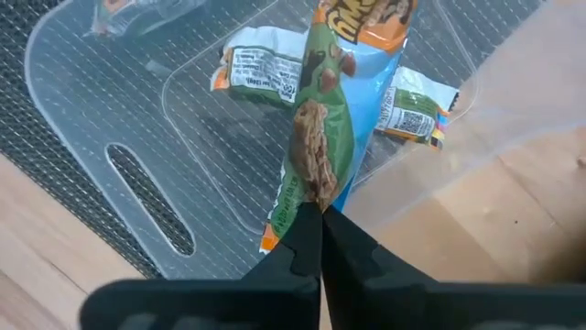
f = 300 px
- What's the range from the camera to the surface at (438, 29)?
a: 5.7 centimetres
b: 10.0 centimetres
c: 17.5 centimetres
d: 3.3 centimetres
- c
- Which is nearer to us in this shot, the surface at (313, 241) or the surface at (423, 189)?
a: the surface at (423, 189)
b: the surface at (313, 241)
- b
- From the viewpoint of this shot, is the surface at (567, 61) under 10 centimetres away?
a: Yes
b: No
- b
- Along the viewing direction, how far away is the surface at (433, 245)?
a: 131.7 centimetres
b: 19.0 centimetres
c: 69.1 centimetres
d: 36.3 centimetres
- b
